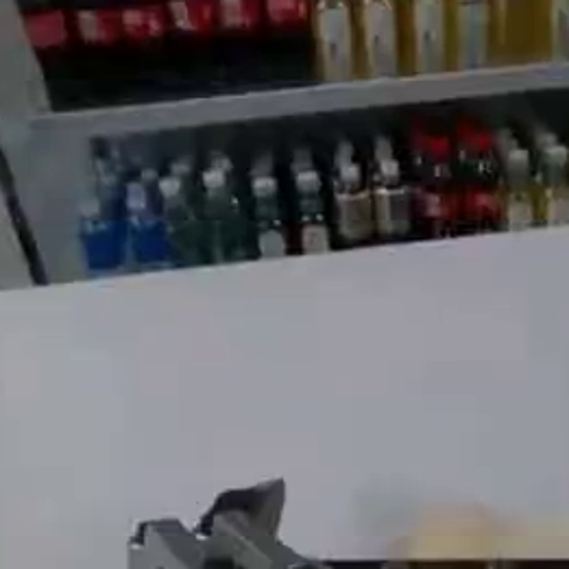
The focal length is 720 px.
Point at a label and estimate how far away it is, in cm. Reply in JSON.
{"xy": [332, 25], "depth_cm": 110.7}
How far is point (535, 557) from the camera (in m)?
0.24
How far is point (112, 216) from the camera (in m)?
1.22
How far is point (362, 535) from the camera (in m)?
0.26
